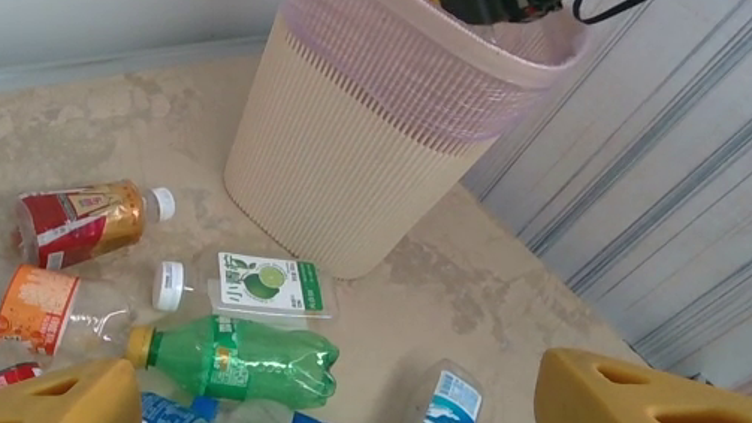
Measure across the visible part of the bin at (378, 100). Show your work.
True size ≈ 20.8 cm
Opposite edges: (276, 20), (470, 165)
Apparent size = √((470 - 276)² + (165 - 20)²) = 242 px
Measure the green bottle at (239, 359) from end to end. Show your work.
True size ≈ 15.3 cm
Opposite edges: (129, 344), (329, 372)
Apparent size = √((329 - 129)² + (372 - 344)²) = 202 px
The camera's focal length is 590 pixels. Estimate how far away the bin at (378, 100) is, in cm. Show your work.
Depth = focal length × true size / apparent size = 590 × 20.8 / 242 = 50.7 cm
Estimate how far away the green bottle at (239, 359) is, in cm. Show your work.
Depth = focal length × true size / apparent size = 590 × 15.3 / 202 = 44.7 cm
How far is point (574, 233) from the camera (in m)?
0.808
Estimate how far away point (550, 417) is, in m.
0.089
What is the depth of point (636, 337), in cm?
78.6
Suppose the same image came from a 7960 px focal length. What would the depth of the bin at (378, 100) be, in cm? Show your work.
Depth = focal length × true size / apparent size = 7960 × 20.8 / 242 = 684.2 cm
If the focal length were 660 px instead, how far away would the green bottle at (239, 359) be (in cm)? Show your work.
Depth = focal length × true size / apparent size = 660 × 15.3 / 202 = 50.0 cm
